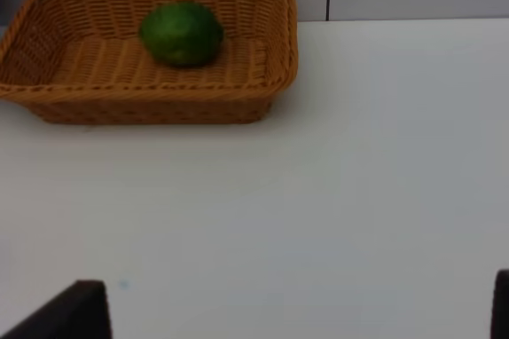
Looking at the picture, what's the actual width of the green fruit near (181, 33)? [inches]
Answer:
3.6 in
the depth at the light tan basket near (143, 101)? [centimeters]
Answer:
49.8 cm
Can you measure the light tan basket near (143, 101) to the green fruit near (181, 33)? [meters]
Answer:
0.110 m
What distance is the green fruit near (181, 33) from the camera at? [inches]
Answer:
22.5 in
